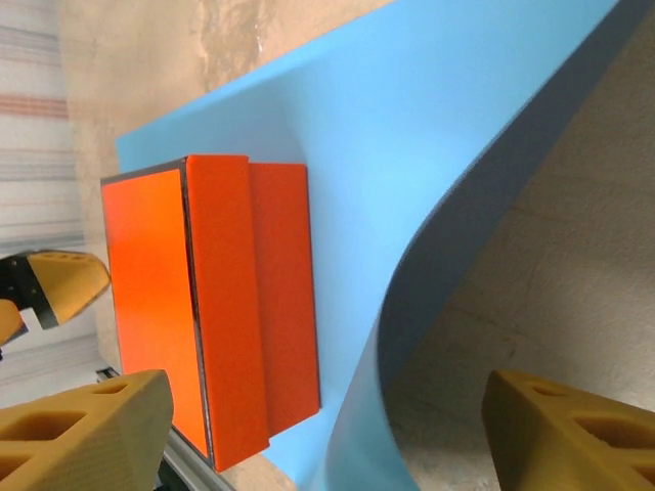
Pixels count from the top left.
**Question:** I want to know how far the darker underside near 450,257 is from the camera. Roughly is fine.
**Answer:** ~16 centimetres.

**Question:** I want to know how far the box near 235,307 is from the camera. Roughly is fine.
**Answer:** ~19 centimetres.

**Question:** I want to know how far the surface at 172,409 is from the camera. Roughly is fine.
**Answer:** ~10 centimetres.

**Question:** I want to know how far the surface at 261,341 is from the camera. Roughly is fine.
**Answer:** ~21 centimetres.

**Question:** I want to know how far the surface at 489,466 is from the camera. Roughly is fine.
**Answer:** ~16 centimetres.

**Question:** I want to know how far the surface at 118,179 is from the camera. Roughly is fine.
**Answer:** ~25 centimetres.

